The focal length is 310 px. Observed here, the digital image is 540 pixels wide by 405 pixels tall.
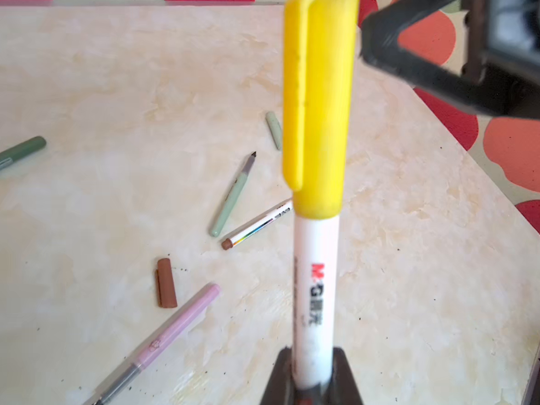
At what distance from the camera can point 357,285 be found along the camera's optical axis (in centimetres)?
36.2

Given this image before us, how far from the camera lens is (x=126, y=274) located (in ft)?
0.96

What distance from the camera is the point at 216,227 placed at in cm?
33.3

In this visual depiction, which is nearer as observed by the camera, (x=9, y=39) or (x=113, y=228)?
(x=113, y=228)

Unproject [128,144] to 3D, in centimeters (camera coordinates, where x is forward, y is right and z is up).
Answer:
(35.5, -14.9, 6.0)

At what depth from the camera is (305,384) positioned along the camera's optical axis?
0.08 meters

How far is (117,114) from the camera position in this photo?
0.37 meters

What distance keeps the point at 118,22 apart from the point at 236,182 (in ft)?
0.90

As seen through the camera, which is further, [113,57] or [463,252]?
[463,252]

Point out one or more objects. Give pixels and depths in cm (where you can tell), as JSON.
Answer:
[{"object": "yellow cap", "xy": [319, 107], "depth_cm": 5.7}, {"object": "white pen", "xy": [315, 297], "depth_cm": 7.0}, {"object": "sage cap", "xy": [274, 130]}]

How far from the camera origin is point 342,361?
0.279 ft

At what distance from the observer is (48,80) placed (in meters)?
0.36

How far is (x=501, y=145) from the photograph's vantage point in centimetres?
59.6

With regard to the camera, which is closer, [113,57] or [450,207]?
[113,57]

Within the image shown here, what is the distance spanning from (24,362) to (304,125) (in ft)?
0.93

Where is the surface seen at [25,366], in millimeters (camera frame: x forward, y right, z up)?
(248, -168, -106)

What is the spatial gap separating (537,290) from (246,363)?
1.625ft

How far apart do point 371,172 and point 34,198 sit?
399 mm
